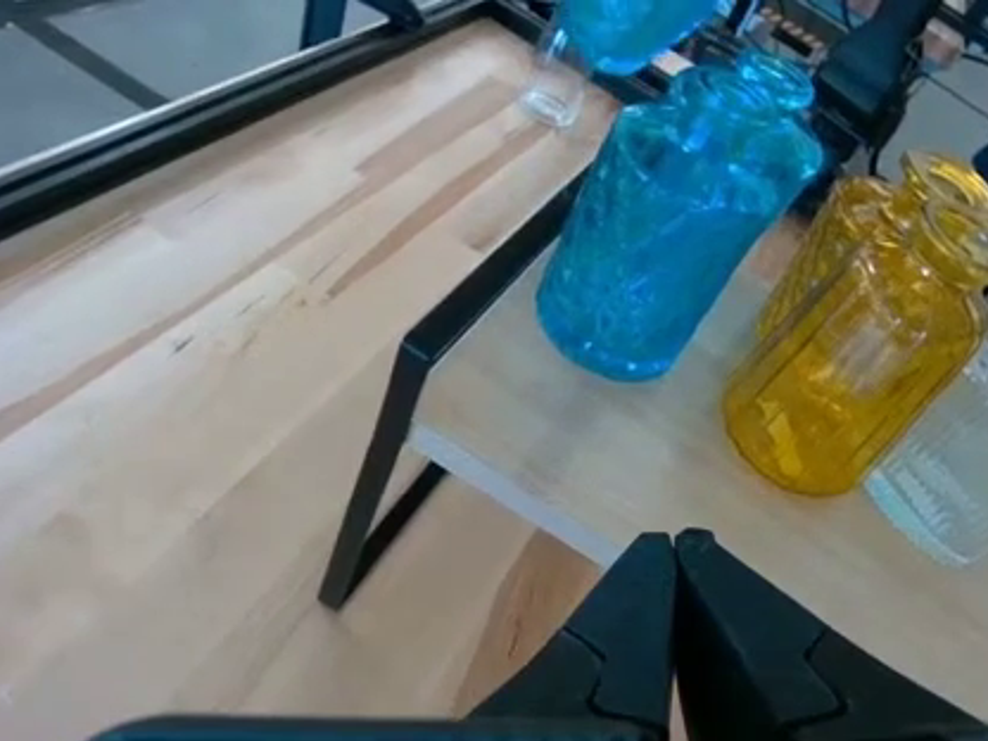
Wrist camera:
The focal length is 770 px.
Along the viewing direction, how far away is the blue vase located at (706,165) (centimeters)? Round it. 25 centimeters
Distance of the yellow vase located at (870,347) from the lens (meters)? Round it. 0.26 meters
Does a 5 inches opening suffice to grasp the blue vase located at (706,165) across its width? yes
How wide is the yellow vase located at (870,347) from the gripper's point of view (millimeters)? 54 millimeters
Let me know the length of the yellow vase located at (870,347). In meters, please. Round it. 0.11 meters
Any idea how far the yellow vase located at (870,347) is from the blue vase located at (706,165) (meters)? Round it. 0.08 meters
